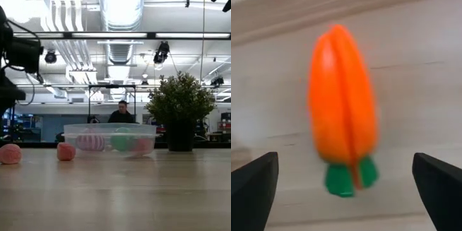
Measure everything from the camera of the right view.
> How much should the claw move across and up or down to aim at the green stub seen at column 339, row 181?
left by 0.1 inches, down by 1.0 inches
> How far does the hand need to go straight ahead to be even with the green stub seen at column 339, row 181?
around 0.9 inches
